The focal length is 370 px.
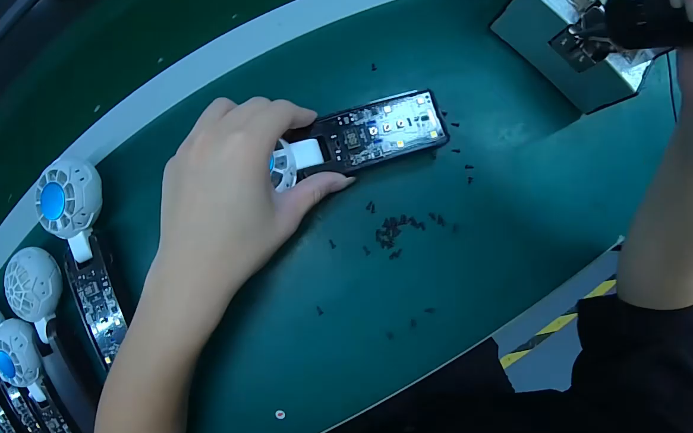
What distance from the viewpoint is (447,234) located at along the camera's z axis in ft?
0.915

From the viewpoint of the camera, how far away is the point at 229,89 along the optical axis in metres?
0.285

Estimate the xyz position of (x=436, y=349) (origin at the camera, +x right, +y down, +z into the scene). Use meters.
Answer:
(0.070, 0.106, 0.272)

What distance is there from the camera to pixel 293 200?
219 millimetres

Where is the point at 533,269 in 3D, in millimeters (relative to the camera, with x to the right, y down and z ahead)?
(156, 44, 277)

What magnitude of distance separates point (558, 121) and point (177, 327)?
1.103ft

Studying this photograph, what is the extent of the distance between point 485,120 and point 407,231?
11.5cm

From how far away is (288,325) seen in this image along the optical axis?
0.896 ft

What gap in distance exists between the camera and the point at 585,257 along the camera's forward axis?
27.9 cm

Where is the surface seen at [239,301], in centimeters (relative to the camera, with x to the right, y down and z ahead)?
(-8.5, 6.4, 27.2)

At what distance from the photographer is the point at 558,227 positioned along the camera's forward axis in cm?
27.9

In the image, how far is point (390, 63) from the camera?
28.2 cm

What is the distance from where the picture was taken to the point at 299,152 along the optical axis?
9.80 inches

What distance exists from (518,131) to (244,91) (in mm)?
234

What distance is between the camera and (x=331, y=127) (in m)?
0.254
